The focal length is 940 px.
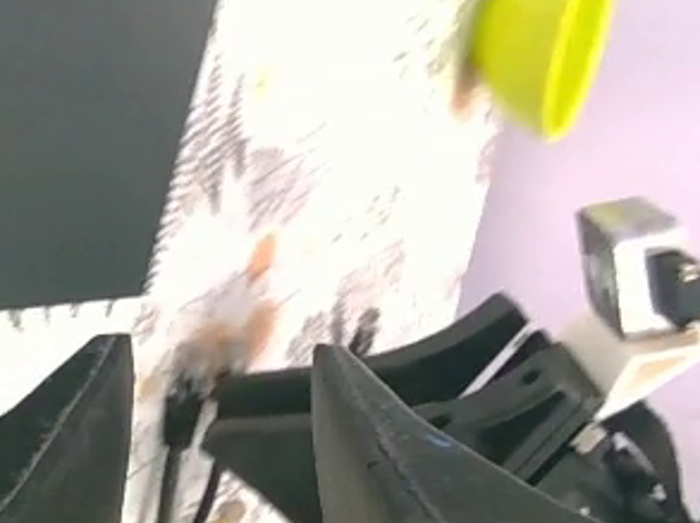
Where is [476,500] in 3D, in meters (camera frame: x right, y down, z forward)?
(0.011, 0.021, 0.086)

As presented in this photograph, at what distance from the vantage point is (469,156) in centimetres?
63.2

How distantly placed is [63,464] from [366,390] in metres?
0.042

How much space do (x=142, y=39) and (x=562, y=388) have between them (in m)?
0.167

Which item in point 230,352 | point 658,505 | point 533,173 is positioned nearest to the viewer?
point 658,505

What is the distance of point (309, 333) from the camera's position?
1.545 feet

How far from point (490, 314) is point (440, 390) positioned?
3.4 cm

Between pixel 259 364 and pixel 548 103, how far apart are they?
0.229m

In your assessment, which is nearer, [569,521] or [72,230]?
[569,521]

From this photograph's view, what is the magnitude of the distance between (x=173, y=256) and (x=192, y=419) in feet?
0.251

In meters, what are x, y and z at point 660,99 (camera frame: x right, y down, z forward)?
(0.213, -0.113, 0.679)

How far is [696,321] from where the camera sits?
1.050 feet

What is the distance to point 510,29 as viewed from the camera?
53.9 centimetres

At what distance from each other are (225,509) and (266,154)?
175 millimetres

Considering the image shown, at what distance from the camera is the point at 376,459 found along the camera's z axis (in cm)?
9.5

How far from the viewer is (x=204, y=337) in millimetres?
369

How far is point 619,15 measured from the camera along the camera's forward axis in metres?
0.676

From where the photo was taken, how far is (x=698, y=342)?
1.053 feet

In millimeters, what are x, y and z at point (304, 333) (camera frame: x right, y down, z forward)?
(-23, 35, 467)

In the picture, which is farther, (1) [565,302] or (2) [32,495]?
(1) [565,302]

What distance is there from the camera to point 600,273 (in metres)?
0.328

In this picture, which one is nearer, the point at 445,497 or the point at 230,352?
the point at 445,497

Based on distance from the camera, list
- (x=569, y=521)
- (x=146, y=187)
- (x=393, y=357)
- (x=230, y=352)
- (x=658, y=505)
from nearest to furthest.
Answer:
(x=569, y=521) → (x=146, y=187) → (x=658, y=505) → (x=393, y=357) → (x=230, y=352)
